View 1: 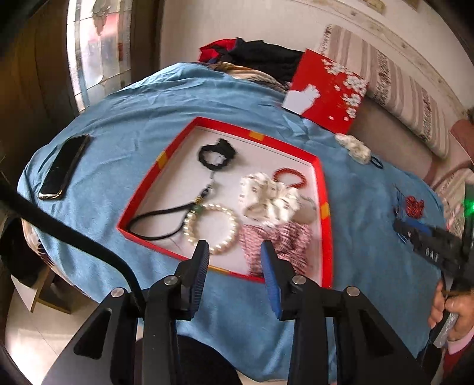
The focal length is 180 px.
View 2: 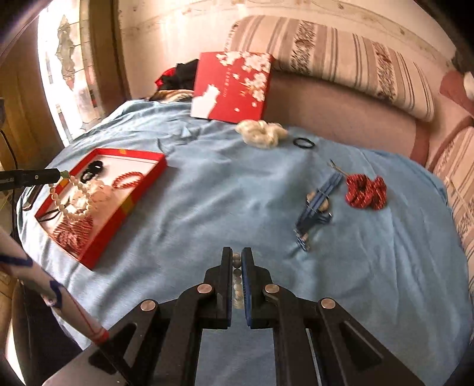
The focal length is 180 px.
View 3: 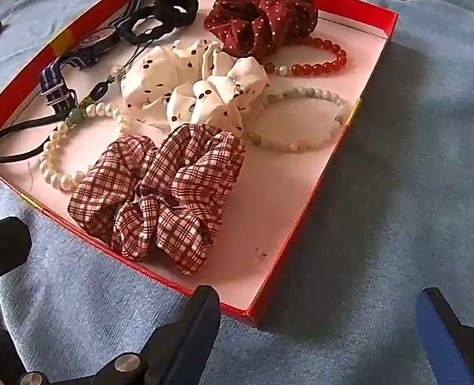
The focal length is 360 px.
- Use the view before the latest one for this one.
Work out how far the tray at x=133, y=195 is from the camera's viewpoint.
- About 27.6 cm.
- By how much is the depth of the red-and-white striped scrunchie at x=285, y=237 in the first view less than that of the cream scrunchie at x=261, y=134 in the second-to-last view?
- 21.3 cm.
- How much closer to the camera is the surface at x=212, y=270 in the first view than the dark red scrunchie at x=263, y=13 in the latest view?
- 5.8 cm.
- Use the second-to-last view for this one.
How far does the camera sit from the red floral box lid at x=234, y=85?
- About 45.0 cm.
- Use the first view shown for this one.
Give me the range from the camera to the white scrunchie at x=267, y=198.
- About 23.7 cm.
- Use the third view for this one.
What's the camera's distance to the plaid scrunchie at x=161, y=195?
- About 17.4 cm.
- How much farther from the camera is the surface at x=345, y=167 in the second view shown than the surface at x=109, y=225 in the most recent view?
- 18.6 cm.
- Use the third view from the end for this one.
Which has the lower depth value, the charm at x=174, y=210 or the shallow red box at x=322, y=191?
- The charm.
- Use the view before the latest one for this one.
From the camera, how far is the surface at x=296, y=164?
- About 34.8 cm.
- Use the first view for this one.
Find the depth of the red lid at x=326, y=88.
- About 44.7 cm.
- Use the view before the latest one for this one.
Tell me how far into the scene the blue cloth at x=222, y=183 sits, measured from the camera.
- About 31.9 cm.
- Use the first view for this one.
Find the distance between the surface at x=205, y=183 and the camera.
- About 26.7 cm.
